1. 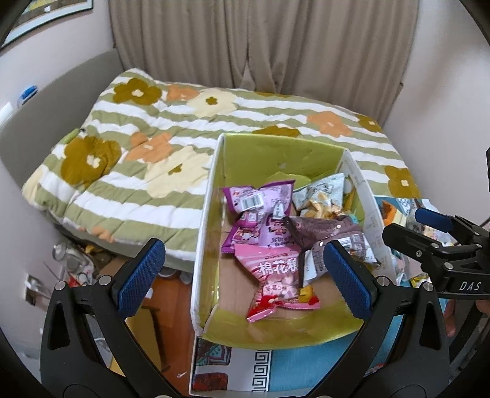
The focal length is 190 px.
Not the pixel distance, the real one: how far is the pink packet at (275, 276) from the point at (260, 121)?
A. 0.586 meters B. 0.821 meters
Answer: B
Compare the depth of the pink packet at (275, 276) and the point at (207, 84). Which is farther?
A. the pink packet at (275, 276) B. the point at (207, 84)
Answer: B
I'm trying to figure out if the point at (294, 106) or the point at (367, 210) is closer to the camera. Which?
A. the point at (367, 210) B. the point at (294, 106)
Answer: A
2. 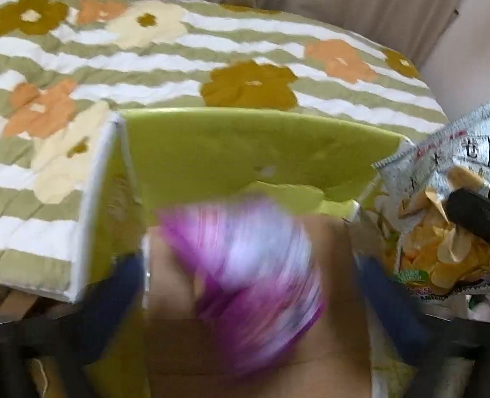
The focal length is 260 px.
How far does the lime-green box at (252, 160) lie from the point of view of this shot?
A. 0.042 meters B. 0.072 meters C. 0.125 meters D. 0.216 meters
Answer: D
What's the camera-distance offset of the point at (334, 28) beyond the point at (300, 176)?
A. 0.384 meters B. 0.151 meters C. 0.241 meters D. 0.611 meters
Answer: D
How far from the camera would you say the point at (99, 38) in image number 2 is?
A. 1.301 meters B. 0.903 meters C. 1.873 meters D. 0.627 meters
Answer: D
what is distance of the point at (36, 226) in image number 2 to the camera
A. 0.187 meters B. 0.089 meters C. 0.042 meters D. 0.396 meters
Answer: D
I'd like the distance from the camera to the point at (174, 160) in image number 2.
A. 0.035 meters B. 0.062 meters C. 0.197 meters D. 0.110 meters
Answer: C
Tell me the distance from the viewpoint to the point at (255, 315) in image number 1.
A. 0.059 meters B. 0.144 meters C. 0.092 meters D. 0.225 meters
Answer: D
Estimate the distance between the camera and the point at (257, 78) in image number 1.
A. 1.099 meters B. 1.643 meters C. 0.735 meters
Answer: A
